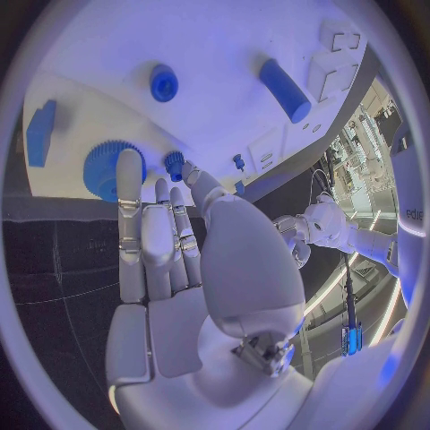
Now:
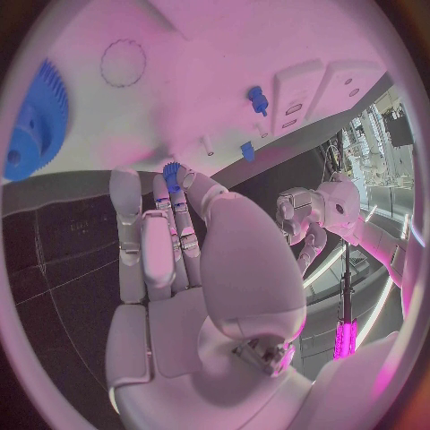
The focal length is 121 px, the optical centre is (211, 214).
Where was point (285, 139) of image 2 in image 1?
[270, 172]
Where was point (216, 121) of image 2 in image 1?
[215, 175]
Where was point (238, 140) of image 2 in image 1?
[231, 181]
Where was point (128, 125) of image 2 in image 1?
[168, 181]
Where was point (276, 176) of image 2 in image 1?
[272, 202]
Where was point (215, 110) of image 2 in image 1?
[214, 170]
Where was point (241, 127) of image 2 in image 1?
[232, 174]
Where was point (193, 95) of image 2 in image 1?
[202, 166]
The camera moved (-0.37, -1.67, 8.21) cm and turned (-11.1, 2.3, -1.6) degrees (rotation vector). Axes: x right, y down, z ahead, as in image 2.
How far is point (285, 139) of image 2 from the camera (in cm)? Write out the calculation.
In image 1: (270, 172)
Lens distortion: too large to triangulate
Estimated depth: about 23.4 cm
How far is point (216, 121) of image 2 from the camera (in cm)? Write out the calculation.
In image 1: (215, 175)
Lens distortion: too large to triangulate
Estimated depth: about 11.3 cm
